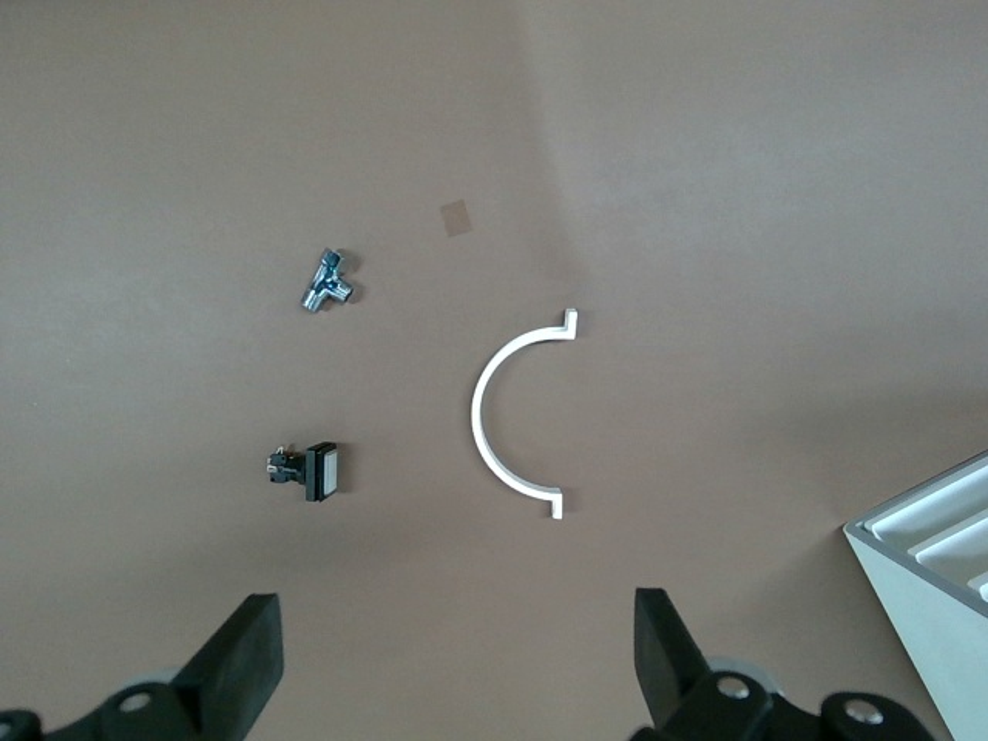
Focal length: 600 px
**Along the approach axis only, how far from the fingertips to the white curved clip at <550, 332>?
1: 29.5 inches
2: 15.5 inches**
2

**Across and up/down, how far is the white curved clip at <550, 332> from where the TCP is pointing?
1: right by 2.2 inches and down by 2.7 inches
2: left by 2.2 inches and up by 2.7 inches
3: right by 2.2 inches and up by 2.7 inches
4: left by 2.2 inches and down by 2.7 inches**
3

